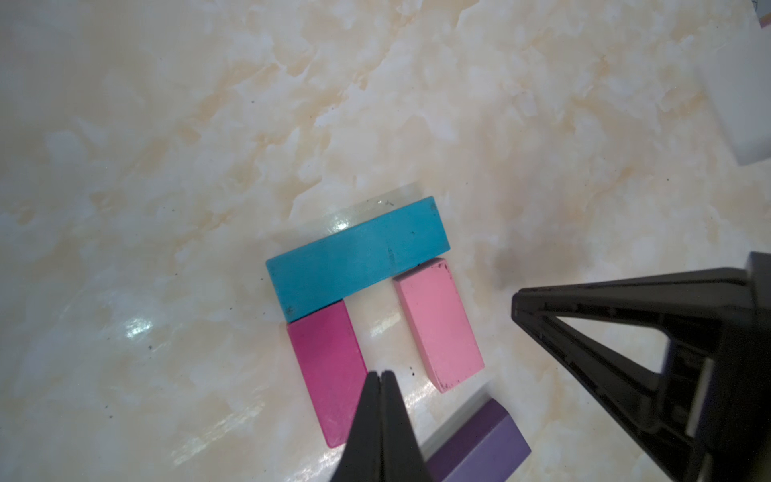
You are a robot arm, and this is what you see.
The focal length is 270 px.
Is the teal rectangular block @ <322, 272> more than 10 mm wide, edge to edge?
Yes.
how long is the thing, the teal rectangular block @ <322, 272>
89 mm.
